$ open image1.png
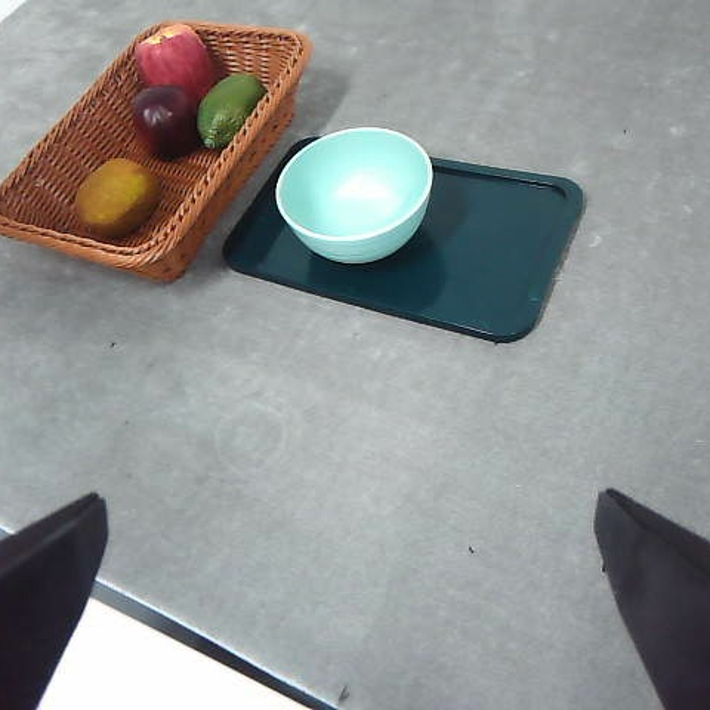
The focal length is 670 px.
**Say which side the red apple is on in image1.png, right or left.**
left

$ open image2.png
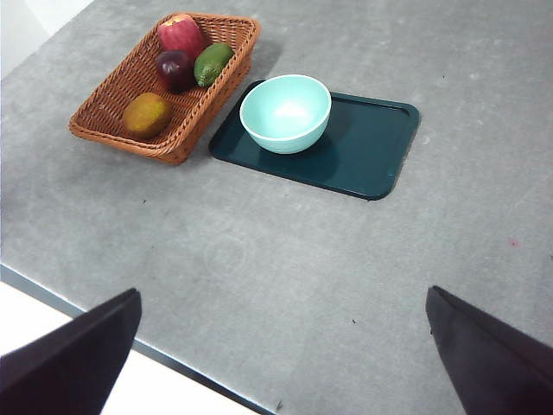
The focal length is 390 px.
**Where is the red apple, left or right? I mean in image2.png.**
left

